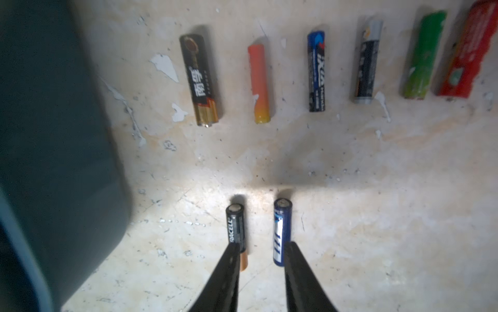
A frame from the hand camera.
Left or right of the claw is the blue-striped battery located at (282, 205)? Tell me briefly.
From what I can see, right.
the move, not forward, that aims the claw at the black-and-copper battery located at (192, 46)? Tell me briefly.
Slide 4.0 centimeters to the left and 9.4 centimeters up.
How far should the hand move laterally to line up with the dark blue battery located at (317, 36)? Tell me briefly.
Best guess: 3.0 centimeters to the right.
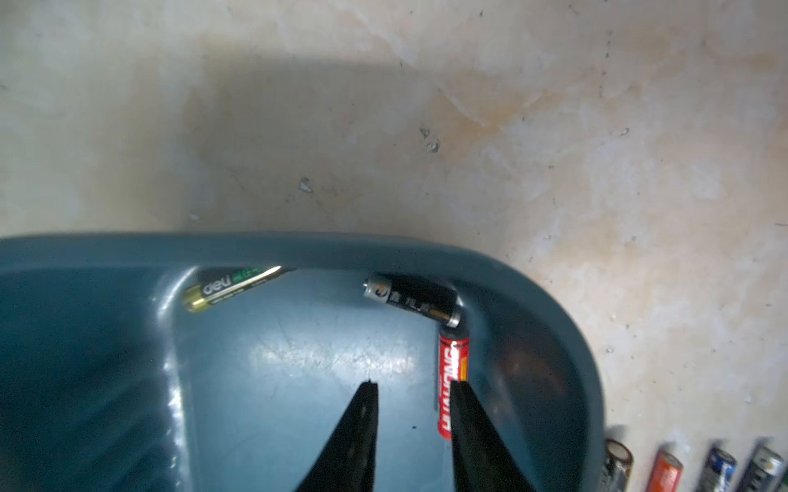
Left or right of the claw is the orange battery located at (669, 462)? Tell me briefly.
From what I can see, right.
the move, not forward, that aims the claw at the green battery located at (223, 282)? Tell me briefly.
Slide 7.4 centimeters to the left and 2.7 centimeters up.
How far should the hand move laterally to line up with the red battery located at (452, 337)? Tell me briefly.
Best guess: 1.8 centimeters to the right.
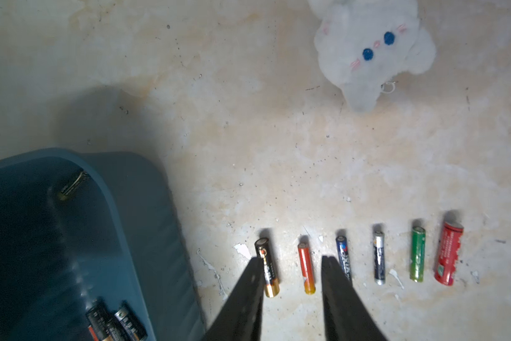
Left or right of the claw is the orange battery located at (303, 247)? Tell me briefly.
From what I can see, right.
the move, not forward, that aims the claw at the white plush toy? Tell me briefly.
Slide 5.3 centimeters to the right and 8.5 centimeters up.
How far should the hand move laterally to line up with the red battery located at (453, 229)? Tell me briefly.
Best guess: 13.0 centimeters to the right.
